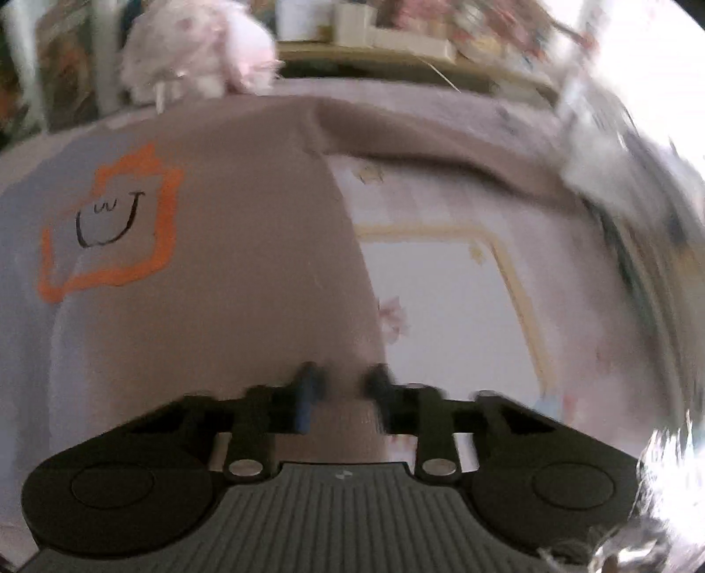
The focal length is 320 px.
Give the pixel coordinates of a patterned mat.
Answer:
(450, 300)

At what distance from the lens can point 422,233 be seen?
0.221 m

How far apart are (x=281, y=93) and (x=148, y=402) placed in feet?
1.163

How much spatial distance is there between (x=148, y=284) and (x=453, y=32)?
52.9 cm

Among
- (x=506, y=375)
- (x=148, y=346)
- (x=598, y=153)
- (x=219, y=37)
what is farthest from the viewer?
(x=219, y=37)

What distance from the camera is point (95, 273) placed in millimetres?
165

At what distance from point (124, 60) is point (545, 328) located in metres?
0.565

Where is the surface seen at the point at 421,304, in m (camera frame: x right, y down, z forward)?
(0.048, 0.006, 0.191)

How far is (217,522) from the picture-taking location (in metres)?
0.040

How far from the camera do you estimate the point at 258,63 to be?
1.011 feet

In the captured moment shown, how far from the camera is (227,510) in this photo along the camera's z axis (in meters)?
0.044

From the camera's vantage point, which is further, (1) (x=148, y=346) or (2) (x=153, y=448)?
(1) (x=148, y=346)

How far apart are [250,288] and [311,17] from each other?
0.451 meters

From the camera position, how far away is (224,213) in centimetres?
18.8

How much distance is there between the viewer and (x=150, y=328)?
0.496ft

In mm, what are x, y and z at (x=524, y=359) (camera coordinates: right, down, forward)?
(111, 39, 174)

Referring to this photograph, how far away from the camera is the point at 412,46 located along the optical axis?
1.238ft

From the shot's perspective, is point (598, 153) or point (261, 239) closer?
point (261, 239)
